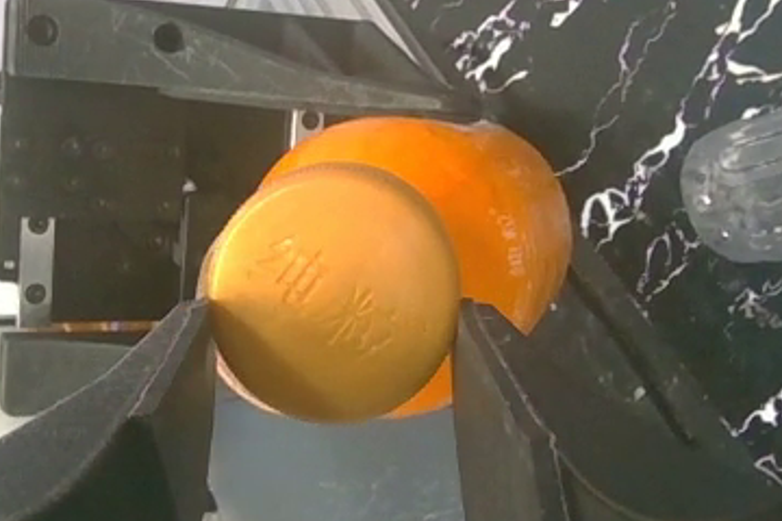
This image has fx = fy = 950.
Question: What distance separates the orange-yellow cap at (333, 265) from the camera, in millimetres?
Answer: Maybe 139 mm.

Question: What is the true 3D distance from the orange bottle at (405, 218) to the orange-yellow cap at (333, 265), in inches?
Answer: Close to 0.5 in.

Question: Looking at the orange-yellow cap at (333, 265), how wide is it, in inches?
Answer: I'd say 1.5 in.

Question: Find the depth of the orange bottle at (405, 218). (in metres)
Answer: The depth is 0.138 m.

